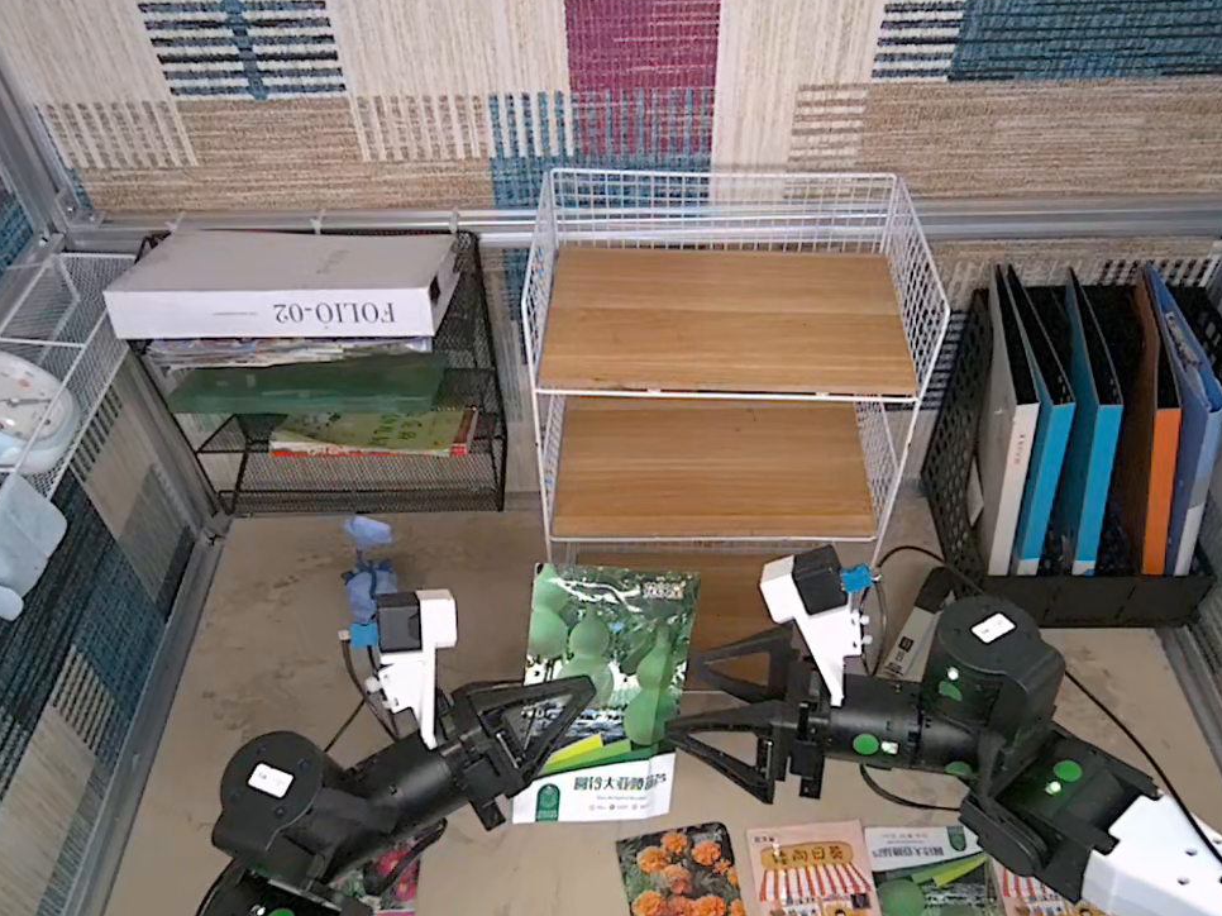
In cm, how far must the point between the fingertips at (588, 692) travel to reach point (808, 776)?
15.1
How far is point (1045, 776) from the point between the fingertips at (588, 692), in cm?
28.3
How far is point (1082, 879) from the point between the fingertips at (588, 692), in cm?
31.1
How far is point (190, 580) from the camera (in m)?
1.221
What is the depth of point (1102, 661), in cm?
107.2
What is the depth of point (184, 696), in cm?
106.1
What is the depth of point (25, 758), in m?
0.898
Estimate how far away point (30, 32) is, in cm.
82.6
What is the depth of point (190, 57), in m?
0.839
